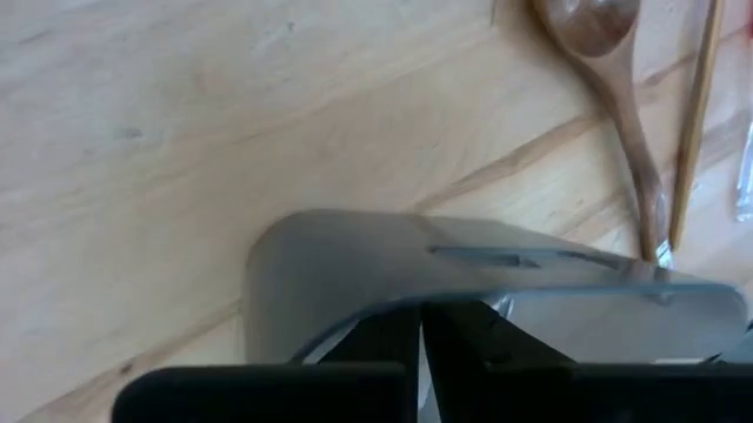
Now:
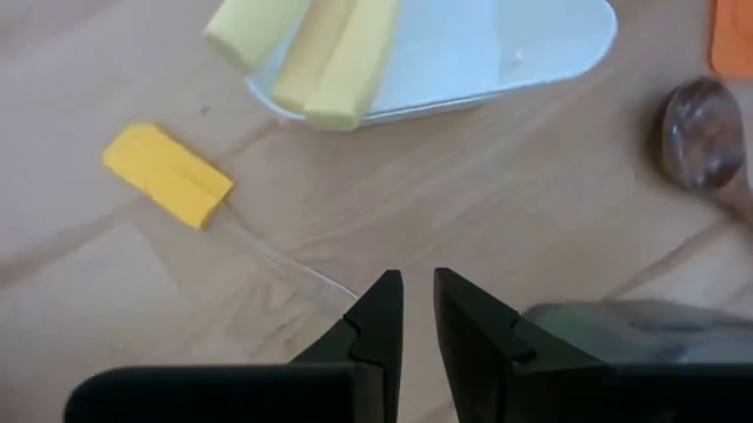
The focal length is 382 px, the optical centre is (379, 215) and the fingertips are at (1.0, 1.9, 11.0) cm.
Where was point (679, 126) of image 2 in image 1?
out of view
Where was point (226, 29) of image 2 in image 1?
out of view
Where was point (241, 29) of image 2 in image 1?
out of view
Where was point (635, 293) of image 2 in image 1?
[461, 204]
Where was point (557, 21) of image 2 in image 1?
out of view
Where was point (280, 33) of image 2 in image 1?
out of view
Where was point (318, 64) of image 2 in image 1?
out of view
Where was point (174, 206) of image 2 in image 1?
out of view
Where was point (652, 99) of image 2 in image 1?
out of view
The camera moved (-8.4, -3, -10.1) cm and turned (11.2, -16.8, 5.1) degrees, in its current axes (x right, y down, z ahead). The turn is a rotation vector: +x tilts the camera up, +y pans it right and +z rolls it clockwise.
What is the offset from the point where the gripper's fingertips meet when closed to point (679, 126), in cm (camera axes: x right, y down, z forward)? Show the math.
Same point in image 1: out of view, so can't triangulate
Estimated depth ~ 20.8 cm
Right of the camera ~ 16.5 cm
Down from the camera ~ -4.9 cm
From the fingertips = (right, down, depth) - fingertips = (16.5, -4.9, 20.8) - (1.0, 1.9, 11.0) = (15.5, -6.8, 9.8) cm
Would closing now pinch that exact spot? no
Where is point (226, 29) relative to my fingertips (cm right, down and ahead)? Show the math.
Same point in image 1: out of view, so can't triangulate
Estimated depth ~ 11.2 cm
Right of the camera = (x - centre x) * depth / focal length = (226 - 379) * 11.2 / 382 = -4.5 cm
Down from the camera = (y - centre y) * depth / focal length = (29 - 215) * 11.2 / 382 = -5.5 cm
From the fingertips = (right, down, depth) - fingertips = (-4.5, -5.5, 11.2) - (1.0, 1.9, 11.0) = (-5.5, -7.4, 0.2) cm
Would closing now pinch that exact spot? no
